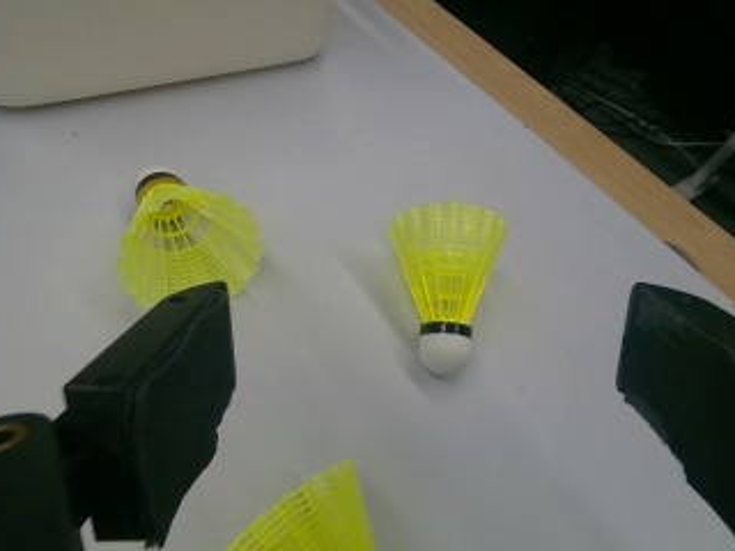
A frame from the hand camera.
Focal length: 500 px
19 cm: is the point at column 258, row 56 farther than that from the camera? Yes.
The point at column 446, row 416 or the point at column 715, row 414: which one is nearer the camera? The point at column 715, row 414.
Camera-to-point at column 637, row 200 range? 39.7 cm.
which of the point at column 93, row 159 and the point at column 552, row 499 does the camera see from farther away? The point at column 93, row 159.
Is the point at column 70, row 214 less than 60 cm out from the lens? Yes.
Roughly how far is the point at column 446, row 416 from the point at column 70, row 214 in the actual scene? 22.1 cm.
